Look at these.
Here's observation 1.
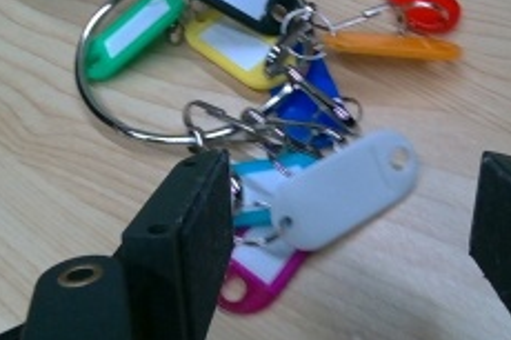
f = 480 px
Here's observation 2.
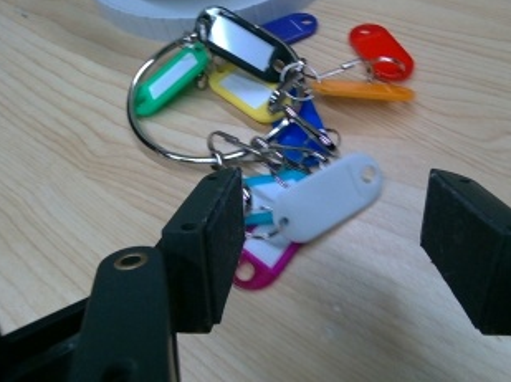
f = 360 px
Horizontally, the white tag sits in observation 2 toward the right.
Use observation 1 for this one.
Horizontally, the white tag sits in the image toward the right.
